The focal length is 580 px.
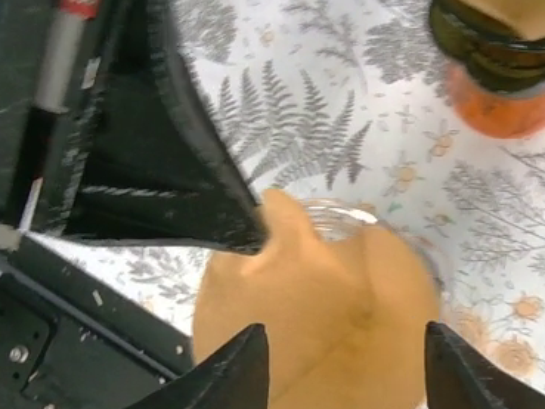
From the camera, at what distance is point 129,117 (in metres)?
0.192

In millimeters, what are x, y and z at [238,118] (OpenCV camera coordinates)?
(-26, -67, 479)

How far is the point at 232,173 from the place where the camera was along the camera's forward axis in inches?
8.90

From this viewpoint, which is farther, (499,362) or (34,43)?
(499,362)

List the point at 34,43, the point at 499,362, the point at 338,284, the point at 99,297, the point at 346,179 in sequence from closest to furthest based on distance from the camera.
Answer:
the point at 34,43, the point at 338,284, the point at 499,362, the point at 346,179, the point at 99,297

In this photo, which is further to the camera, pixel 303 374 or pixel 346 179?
pixel 346 179

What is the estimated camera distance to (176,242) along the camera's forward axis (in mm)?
227

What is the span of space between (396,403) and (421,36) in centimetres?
31.8

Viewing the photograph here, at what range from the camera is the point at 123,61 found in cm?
17.8

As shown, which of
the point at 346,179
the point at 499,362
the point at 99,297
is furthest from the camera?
the point at 99,297

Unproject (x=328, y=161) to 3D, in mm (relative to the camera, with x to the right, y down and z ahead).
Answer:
(44, -33, 452)

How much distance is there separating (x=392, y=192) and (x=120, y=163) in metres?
0.271

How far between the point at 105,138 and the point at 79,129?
0.017m

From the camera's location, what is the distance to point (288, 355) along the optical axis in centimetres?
22.1

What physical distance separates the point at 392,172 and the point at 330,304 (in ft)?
0.761

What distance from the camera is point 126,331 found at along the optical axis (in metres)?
0.498

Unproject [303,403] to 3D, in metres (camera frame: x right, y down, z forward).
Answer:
(0.012, 0.075, 0.213)

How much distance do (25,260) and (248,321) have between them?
1.195ft

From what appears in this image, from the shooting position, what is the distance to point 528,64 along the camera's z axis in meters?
0.283

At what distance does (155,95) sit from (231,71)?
12.05 inches

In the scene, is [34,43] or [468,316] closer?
[34,43]

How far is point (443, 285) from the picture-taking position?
0.415 metres

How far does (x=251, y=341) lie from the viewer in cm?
12.9
